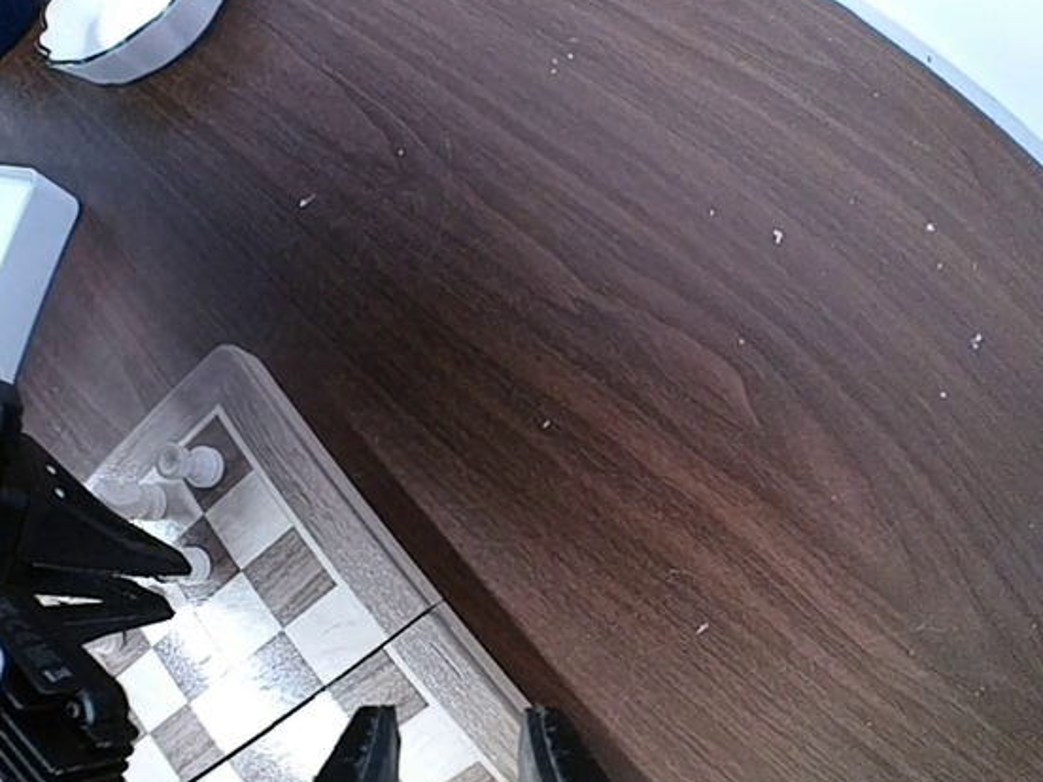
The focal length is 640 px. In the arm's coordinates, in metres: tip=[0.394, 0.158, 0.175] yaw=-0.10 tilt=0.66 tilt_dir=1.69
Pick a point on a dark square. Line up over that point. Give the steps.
Dark square: at (290, 578)
Where the gripper would land: (525, 617)
Error right in the image ≈ -0.091 m
Error up in the image ≈ 0.017 m
Image right, in the arm's axes = (cos(yaw), sin(yaw)) = (cos(-0.10), sin(-0.10)) = (0.995, -0.100)
Image up, in the arm's axes = (-sin(yaw), cos(yaw)) = (0.100, 0.995)
Move = error right · image right + error up · image up = -0.091 · (0.995, -0.100) + 0.017 · (0.100, 0.995) = (-0.089, 0.026) m
Goal = tip + move = (0.394, 0.158) + (-0.089, 0.026) = (0.305, 0.184) m
Distance to move = √((-0.089)² + 0.026²) = 0.093 m
Lined up before moving (within 0.02 m)? 0.093 ≥ 0.02, so no
